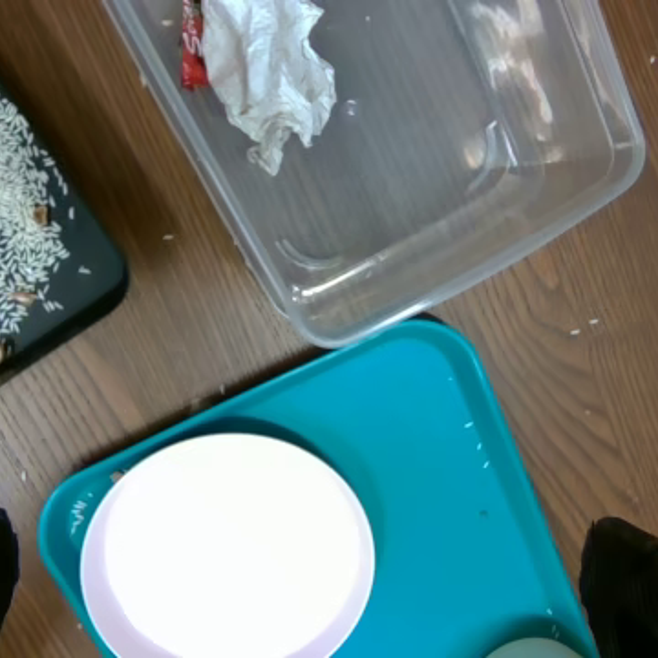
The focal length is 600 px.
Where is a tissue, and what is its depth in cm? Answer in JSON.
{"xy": [269, 74], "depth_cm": 29.8}
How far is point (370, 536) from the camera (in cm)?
39.1
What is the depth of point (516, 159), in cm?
37.1
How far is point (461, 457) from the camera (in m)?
0.405
